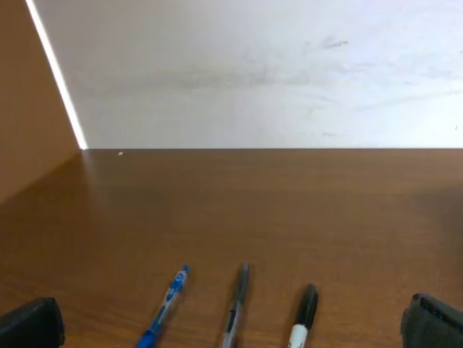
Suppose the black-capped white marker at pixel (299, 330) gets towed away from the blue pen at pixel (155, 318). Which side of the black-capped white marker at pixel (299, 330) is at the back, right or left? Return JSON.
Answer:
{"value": "left"}
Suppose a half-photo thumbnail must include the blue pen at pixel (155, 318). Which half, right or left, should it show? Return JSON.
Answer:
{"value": "left"}
